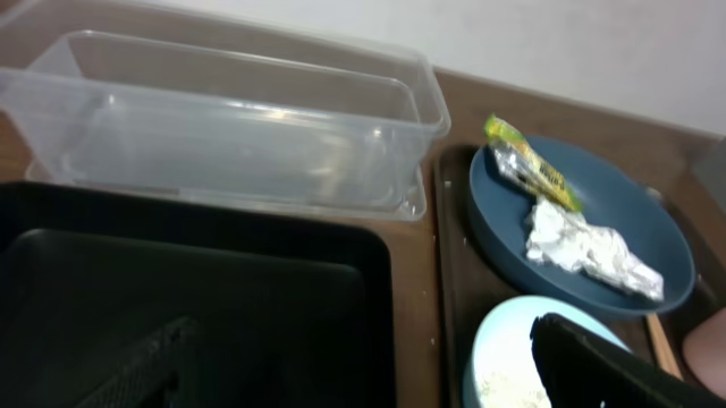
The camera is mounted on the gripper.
> Suppose a camera move to centre the black tray @ (125, 265) is too small. Which side of centre will the black tray @ (125, 265) still be on, right or left?
left
> After turning this image 90 degrees to the right, is the black tray @ (125, 265) in the bottom or top half?
top
